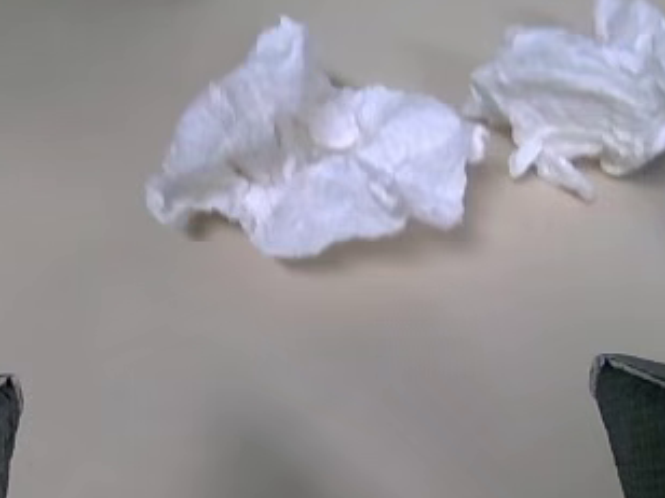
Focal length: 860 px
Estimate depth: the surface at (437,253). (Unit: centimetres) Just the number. 20.8
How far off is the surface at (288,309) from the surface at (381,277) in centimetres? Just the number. 2.4
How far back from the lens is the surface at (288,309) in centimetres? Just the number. 19.6
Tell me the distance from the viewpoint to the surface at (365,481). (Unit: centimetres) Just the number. 16.5
